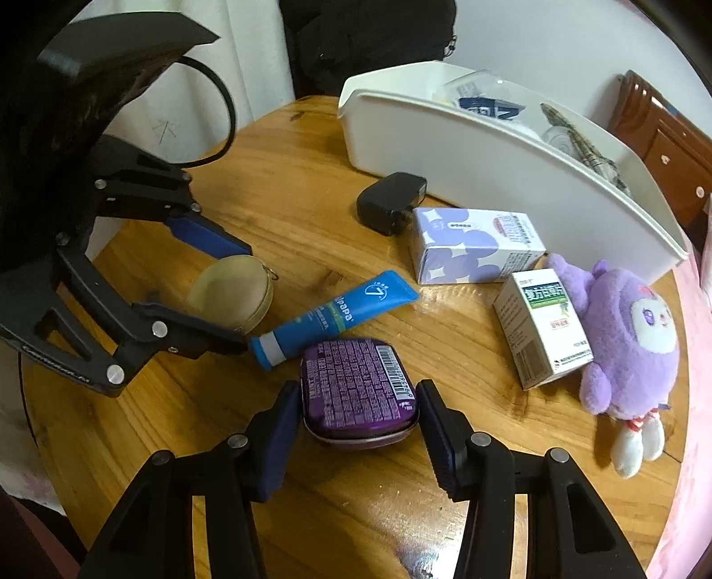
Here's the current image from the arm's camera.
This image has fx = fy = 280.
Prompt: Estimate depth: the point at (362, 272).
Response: 179 millimetres

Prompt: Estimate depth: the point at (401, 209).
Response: 180 millimetres

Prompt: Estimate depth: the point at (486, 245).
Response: 145 millimetres

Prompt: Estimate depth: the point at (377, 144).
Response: 203 millimetres

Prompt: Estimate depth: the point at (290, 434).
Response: 88 millimetres

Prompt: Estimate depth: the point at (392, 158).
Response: 208 millimetres

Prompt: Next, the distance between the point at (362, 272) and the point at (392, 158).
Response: 104 millimetres

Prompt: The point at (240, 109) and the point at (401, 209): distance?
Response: 369 millimetres

